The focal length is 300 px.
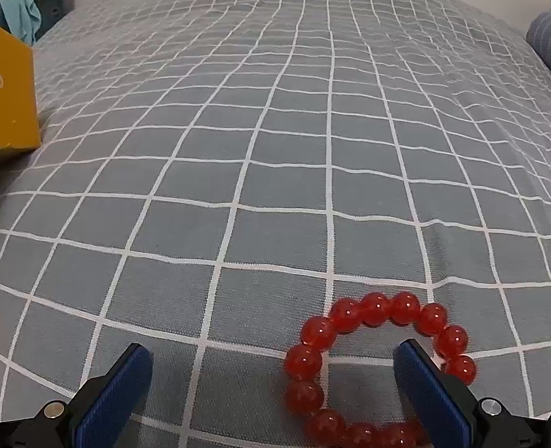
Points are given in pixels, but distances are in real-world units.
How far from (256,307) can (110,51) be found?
0.528 meters

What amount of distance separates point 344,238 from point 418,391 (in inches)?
3.15

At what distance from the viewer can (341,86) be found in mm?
264

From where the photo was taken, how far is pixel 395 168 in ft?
0.600

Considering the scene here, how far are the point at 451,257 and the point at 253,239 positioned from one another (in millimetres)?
102

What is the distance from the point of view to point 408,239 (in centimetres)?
14.4

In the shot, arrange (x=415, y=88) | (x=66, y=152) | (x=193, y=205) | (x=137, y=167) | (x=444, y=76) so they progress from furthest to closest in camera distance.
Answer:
(x=444, y=76)
(x=415, y=88)
(x=66, y=152)
(x=137, y=167)
(x=193, y=205)

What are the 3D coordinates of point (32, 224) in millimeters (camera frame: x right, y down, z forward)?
(-157, -6, 150)

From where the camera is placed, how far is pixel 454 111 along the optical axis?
0.253m

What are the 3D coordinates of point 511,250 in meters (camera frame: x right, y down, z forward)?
(0.142, 0.010, 0.140)

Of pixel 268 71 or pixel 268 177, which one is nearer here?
pixel 268 177

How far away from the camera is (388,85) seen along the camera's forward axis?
275mm

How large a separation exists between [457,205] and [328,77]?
0.618 feet

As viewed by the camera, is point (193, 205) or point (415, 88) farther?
point (415, 88)

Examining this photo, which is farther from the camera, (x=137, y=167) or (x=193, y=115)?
(x=193, y=115)

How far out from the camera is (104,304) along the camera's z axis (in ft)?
0.391

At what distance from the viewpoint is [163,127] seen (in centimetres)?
21.4

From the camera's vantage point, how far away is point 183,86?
266 millimetres

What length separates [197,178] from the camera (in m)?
0.173

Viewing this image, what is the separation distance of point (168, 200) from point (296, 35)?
354mm

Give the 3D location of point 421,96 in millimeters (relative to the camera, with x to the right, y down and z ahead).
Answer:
(149, -136, 267)

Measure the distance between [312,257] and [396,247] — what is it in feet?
0.142

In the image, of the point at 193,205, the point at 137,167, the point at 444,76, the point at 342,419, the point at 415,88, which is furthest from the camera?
the point at 444,76
